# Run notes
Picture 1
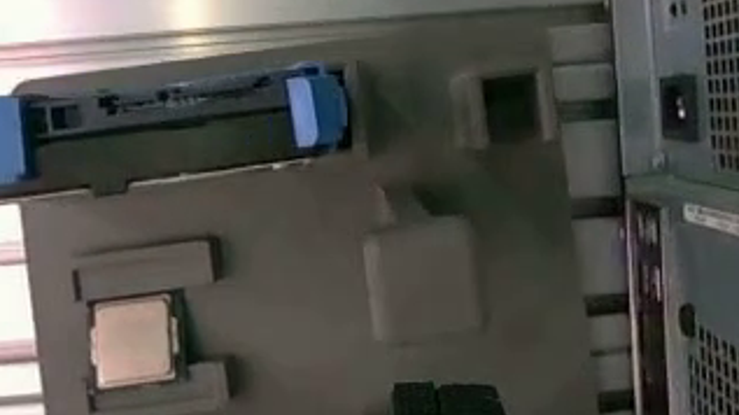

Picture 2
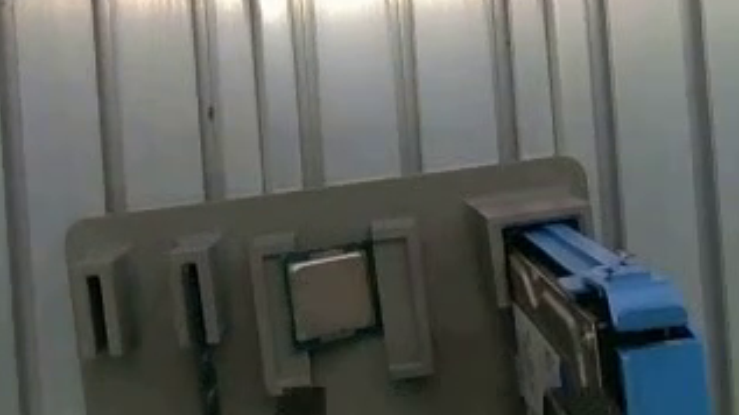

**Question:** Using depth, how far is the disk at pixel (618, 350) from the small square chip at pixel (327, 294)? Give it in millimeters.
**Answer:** 159

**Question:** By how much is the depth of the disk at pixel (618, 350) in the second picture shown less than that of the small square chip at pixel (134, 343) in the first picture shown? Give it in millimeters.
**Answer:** 139

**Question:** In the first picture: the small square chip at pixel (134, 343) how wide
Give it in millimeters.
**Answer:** 34

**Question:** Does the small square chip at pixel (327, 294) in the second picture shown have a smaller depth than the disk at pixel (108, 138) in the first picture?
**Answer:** no

